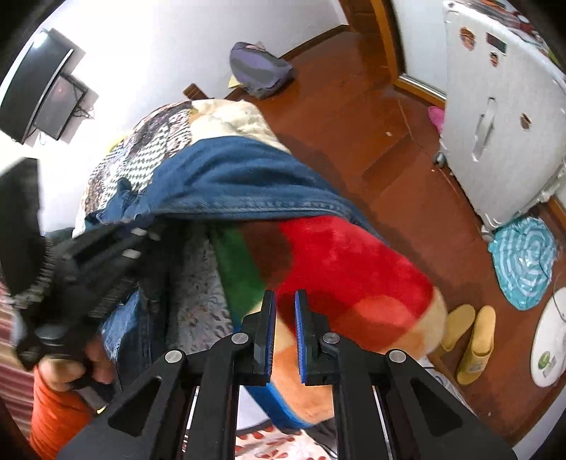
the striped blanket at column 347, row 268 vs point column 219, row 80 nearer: striped blanket at column 347, row 268
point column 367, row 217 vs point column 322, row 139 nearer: point column 367, row 217
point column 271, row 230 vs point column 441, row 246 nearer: point column 271, row 230
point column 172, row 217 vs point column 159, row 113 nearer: point column 172, row 217
